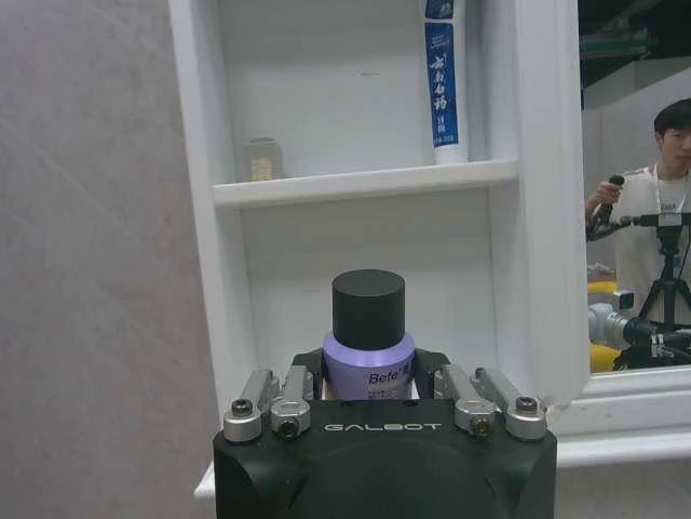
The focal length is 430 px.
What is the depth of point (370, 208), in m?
0.403
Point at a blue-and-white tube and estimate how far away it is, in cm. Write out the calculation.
Position in the image: (449, 65)
Edge pixels: (427, 82), (464, 81)
Span in pixels = sqrt((464 - 427)^2 + (82 - 81)^2) = 37 px
True span ≈ 3.0 cm
Depth = focal length * true span / span in pixels = 430 * 3.0 / 37 = 34.9 cm
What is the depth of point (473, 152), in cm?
37.8
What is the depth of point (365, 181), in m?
0.322
